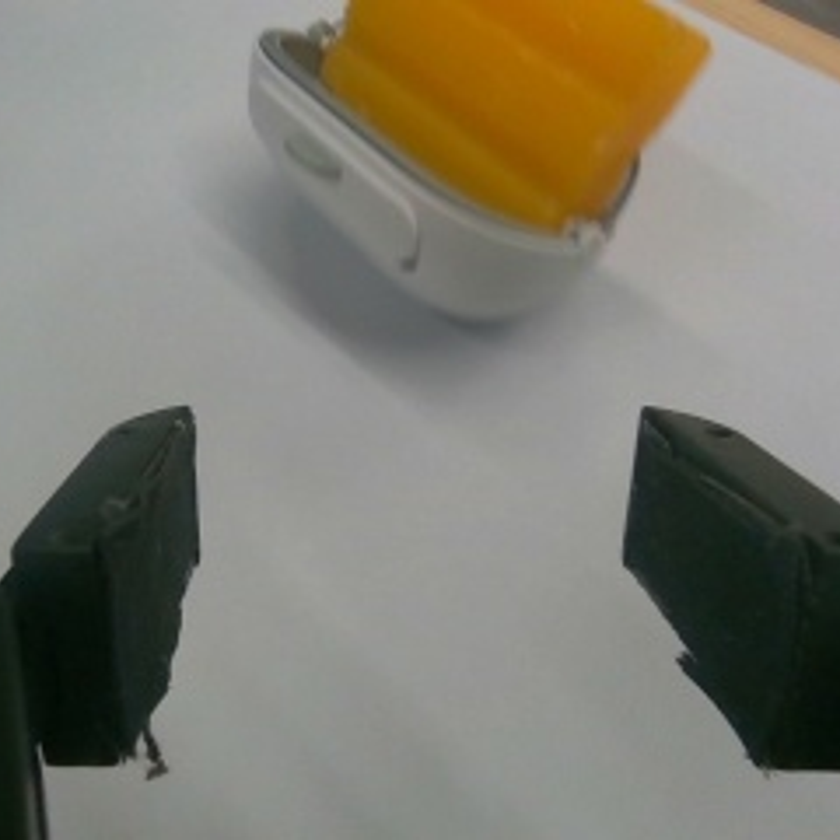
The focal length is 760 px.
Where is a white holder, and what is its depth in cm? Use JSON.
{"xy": [432, 218], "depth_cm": 20.6}
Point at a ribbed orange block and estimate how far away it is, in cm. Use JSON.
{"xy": [519, 89], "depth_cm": 20.8}
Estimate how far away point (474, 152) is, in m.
0.217
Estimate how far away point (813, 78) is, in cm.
31.4
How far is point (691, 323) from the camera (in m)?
0.252
